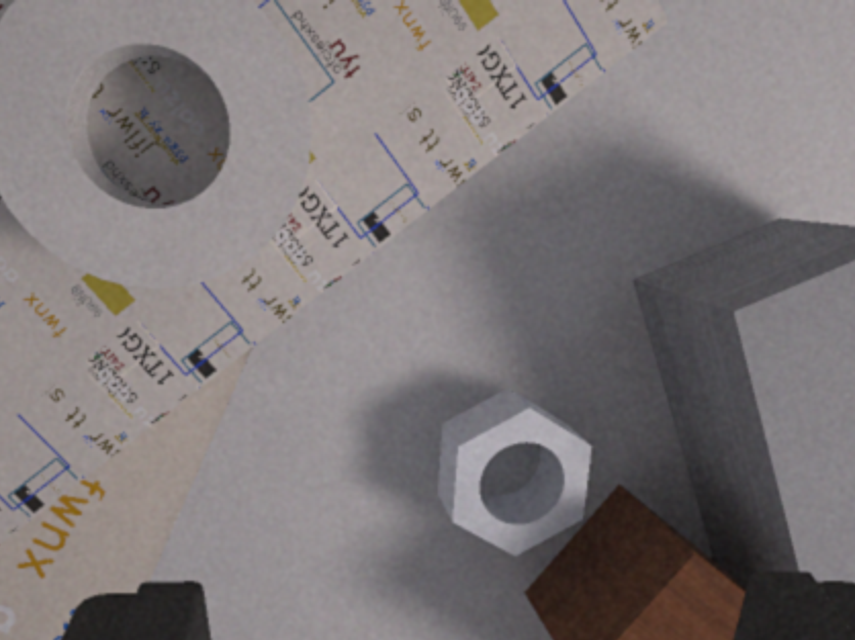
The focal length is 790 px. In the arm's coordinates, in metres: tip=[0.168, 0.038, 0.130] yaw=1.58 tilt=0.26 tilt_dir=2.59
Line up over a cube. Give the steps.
Cube: pixel (645, 620)
Spot straight below the gripper: (351, 347)
Error right in the picture ≈ 0.071 m
Error up in the picture ≈ -0.066 m
Picture right, in the arm's axes = (cos(yaw), sin(yaw)) = (cos(1.58), sin(1.58)) = (-0.009, 1.000)
Picture up, in the arm's axes = (-sin(yaw), cos(yaw)) = (-1.000, -0.009)
Move = error right * picture right + error up * picture up = 0.071 * (-0.009, 1.000) + (-0.066) * (-1.000, -0.009) = (0.065, 0.072) m
Goal = tip + move = (0.168, 0.038) + (0.065, 0.072) = (0.233, 0.110) m
Distance to move = sqrt(0.065^2 + 0.072^2) = 0.097 m
Already lined up (within 0.02 m)? 0.097 >= 0.02, so no
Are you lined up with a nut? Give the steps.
Nut: pixel (534, 499)
Spot straight below the gripper: (351, 347)
Error right in the picture ≈ 0.053 m
Error up in the picture ≈ -0.045 m
Picture right, in the arm's axes = (cos(yaw), sin(yaw)) = (cos(1.58), sin(1.58)) = (-0.009, 1.000)
Picture up, in the arm's axes = (-sin(yaw), cos(yaw)) = (-1.000, -0.009)
Move = error right * picture right + error up * picture up = 0.053 * (-0.009, 1.000) + (-0.045) * (-1.000, -0.009) = (0.045, 0.053) m
Goal = tip + move = (0.168, 0.038) + (0.045, 0.053) = (0.213, 0.091) m
Distance to move = sqrt(0.045^2 + 0.053^2) = 0.070 m
Lined up (within 0.02 m)? 0.070 >= 0.02, so no
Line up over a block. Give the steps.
Block: pixel (825, 422)
Spot straight below the gripper: (351, 347)
Error right in the picture ≈ 0.111 m
Error up in the picture ≈ -0.010 m
Picture right, in the arm's axes = (cos(yaw), sin(yaw)) = (cos(1.58), sin(1.58)) = (-0.009, 1.000)
Picture up, in the arm's axes = (-sin(yaw), cos(yaw)) = (-1.000, -0.009)
Move = error right * picture right + error up * picture up = 0.111 * (-0.009, 1.000) + (-0.010) * (-1.000, -0.009) = (0.009, 0.111) m
Goal = tip + move = (0.168, 0.038) + (0.009, 0.111) = (0.177, 0.149) m
Distance to move = sqrt(0.009^2 + 0.111^2) = 0.111 m
Already lined up (within 0.02 m)? 0.111 >= 0.02, so no
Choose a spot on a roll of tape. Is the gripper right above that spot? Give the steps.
Roll of tape: pixel (62, 168)
Spot straight below the gripper: (351, 347)
Error right in the picture ≈ -0.062 m
Error up in the picture ≈ 0.051 m
Picture right, in the arm's axes = (cos(yaw), sin(yaw)) = (cos(1.58), sin(1.58)) = (-0.009, 1.000)
Picture up, in the arm's axes = (-sin(yaw), cos(yaw)) = (-1.000, -0.009)
Move = error right * picture right + error up * picture up = -0.062 * (-0.009, 1.000) + 0.051 * (-1.000, -0.009) = (-0.050, -0.062) m
Goal = tip + move = (0.168, 0.038) + (-0.050, -0.062) = (0.118, -0.024) m
Distance to move = sqrt((-0.050)^2 + (-0.062)^2) = 0.080 m
Lined up (within 0.02 m)? 0.080 >= 0.02, so no
